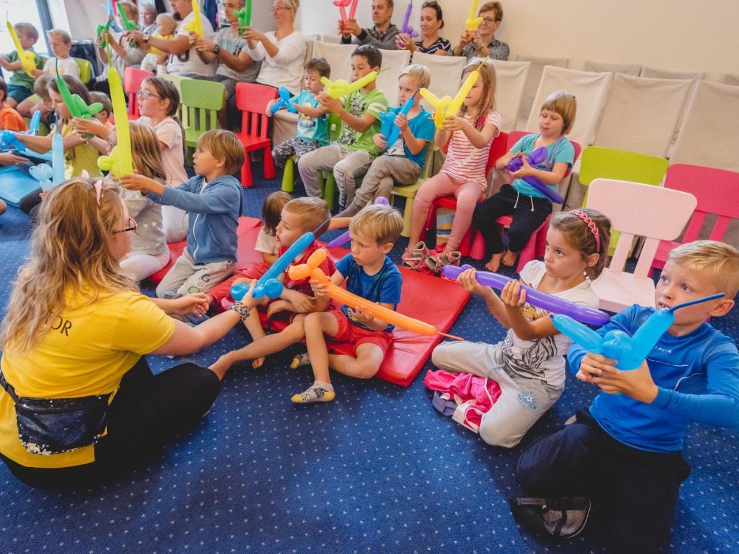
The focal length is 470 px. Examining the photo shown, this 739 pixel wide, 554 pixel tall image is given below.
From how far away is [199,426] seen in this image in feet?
5.70

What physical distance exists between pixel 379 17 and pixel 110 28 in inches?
140

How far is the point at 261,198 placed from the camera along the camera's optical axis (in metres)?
3.87

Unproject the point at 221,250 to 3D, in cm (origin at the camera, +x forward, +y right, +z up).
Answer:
(236, -75, 14)

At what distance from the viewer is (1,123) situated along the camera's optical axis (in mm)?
3892

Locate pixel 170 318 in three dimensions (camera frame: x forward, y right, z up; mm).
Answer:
(1396, -595, -123)

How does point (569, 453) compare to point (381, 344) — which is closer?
point (569, 453)

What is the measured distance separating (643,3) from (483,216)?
9.11ft

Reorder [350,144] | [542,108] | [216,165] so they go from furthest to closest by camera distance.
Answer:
[350,144]
[542,108]
[216,165]

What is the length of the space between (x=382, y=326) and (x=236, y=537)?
98 centimetres

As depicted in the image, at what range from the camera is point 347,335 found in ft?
6.88

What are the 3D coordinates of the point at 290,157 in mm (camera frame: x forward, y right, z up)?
(3856, -651, 982)

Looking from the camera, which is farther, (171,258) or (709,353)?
(171,258)

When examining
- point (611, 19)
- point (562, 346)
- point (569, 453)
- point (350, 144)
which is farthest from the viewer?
point (611, 19)

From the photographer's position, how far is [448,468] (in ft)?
5.45

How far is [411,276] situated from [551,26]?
3.24 meters

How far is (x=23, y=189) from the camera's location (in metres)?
3.45

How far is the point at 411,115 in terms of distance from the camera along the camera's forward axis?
3.23 meters

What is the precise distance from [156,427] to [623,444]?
1.45 metres

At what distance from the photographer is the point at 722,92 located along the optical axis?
138 inches

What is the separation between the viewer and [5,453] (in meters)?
1.34

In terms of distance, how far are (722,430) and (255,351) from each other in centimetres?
195

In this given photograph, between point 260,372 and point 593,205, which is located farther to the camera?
point 593,205
